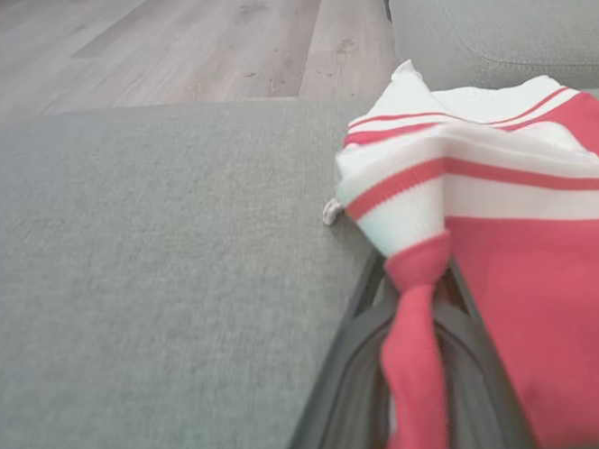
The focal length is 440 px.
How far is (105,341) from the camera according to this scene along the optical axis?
0.18 m

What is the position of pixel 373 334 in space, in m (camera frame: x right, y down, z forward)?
(0.012, 0.019, 0.074)

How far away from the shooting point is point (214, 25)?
5.439 ft

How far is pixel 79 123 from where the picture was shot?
1.137ft

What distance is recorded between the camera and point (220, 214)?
0.741 ft

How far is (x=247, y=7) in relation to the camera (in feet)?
5.97

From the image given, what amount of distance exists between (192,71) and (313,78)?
34.9cm

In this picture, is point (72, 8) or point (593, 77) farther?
point (72, 8)

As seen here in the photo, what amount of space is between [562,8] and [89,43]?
4.980 ft

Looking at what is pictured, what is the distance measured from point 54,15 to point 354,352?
2.18m

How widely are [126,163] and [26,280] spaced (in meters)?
0.09

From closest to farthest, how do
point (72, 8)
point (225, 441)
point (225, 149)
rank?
1. point (225, 441)
2. point (225, 149)
3. point (72, 8)

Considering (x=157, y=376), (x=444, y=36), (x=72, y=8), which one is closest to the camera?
(x=157, y=376)

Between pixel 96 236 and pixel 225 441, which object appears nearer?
pixel 225 441

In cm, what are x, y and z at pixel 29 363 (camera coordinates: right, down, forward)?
(-9.2, 4.9, 17.8)

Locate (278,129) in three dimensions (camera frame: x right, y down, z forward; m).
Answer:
(-0.013, -0.062, 0.297)

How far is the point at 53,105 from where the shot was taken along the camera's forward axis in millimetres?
1234

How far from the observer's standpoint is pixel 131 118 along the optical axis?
0.35 metres

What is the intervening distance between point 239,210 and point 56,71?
56.54 inches

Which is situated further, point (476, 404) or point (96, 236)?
point (96, 236)

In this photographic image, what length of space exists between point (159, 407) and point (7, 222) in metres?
0.15

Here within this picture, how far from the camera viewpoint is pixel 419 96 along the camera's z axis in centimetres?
26.2

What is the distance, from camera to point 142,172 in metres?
0.27
